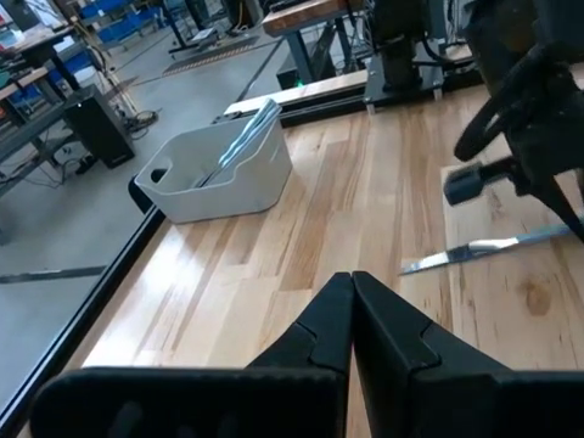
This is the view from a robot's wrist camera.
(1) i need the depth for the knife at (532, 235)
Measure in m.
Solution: 0.342 m.
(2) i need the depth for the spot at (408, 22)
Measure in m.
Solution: 0.555 m.
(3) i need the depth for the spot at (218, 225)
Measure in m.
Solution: 0.550 m.
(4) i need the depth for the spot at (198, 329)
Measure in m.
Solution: 0.412 m.
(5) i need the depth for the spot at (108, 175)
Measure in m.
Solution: 3.486 m.
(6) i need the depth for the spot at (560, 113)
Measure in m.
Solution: 0.258 m.
